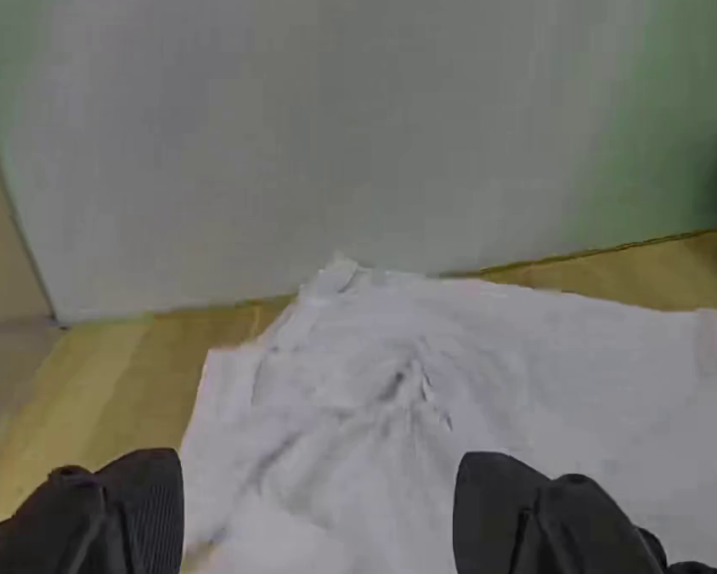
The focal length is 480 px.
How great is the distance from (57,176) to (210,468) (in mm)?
403

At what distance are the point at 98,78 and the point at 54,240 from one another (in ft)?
0.746

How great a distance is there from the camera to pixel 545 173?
1.658 ft

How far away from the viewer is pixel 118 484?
0.085 meters

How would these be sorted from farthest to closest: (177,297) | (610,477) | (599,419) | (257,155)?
(177,297), (257,155), (599,419), (610,477)

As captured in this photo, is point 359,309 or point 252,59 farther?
point 359,309

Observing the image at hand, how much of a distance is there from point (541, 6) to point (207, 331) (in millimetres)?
533

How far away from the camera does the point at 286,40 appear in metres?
0.445

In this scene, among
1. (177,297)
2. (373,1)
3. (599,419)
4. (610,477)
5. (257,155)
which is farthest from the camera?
(177,297)

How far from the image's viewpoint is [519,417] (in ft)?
1.226

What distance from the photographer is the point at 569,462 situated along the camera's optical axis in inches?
12.46

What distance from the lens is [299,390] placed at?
461 mm

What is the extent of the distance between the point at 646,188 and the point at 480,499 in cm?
54.0

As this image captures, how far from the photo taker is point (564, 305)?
48.2 cm

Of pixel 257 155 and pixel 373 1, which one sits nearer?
pixel 373 1

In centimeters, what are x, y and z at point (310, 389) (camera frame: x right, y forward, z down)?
(-4.5, 46.0, 9.9)

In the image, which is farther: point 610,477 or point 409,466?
point 409,466

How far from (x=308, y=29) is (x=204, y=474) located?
0.432 meters

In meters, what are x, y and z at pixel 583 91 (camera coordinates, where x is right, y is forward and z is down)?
(0.247, 0.461, -0.205)

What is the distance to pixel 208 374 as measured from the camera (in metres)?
0.505

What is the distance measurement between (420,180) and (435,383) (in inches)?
8.55

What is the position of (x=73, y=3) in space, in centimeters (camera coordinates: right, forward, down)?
(-31.7, 41.6, -31.5)

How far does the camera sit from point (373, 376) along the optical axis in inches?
18.04
